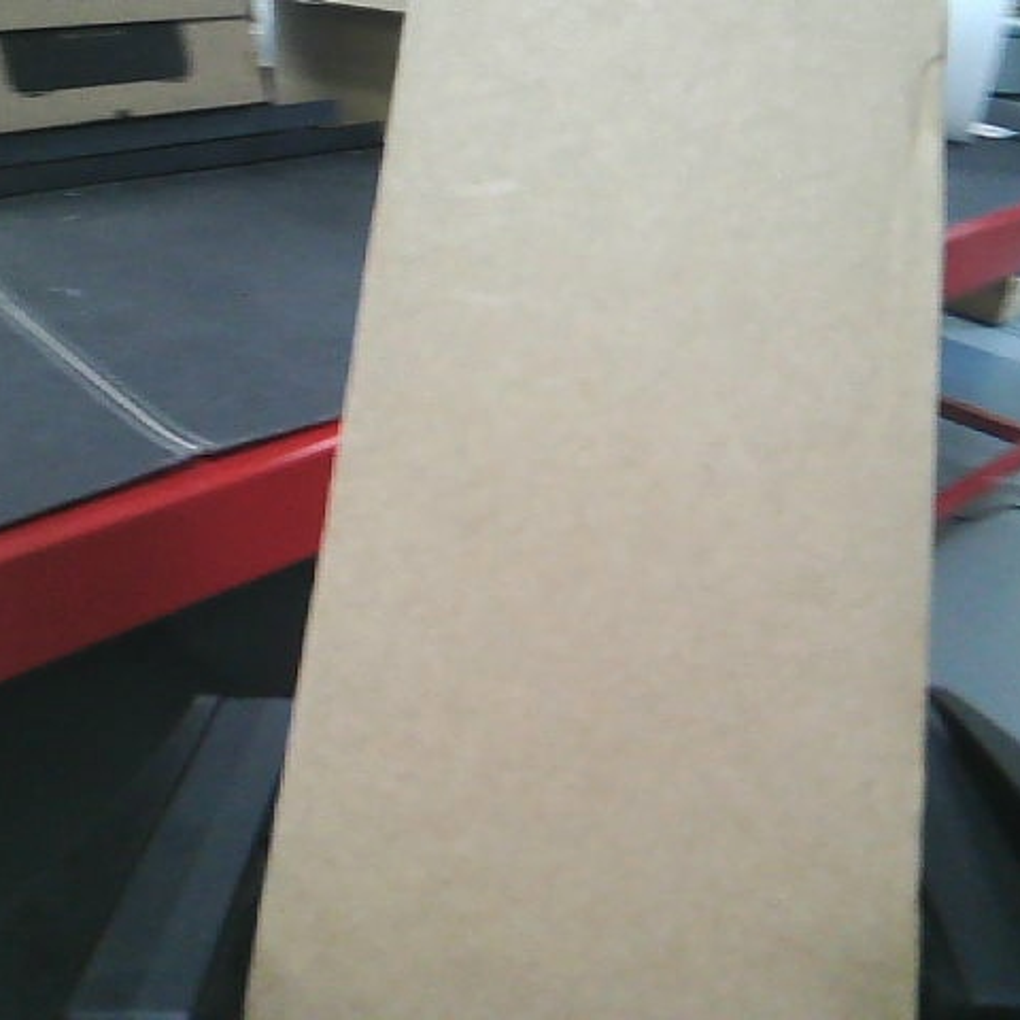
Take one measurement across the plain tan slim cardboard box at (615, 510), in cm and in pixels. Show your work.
Physical span ≈ 4.9 cm
Edges: (335, 501), (929, 521)
Span in the image = sqrt((929 - 335)^2 + (521 - 501)^2) = 594 px
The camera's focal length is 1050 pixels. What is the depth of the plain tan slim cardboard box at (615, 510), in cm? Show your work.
Distance = focal length * physical span / span in the image = 1050 * 4.9 / 594 = 8.7 cm
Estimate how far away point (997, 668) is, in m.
1.740
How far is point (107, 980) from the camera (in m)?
0.069
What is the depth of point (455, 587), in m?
0.085
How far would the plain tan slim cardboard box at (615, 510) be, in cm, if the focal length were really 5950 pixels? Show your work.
Distance = focal length * physical span / span in the image = 5950 * 4.9 / 594 = 49.1 cm
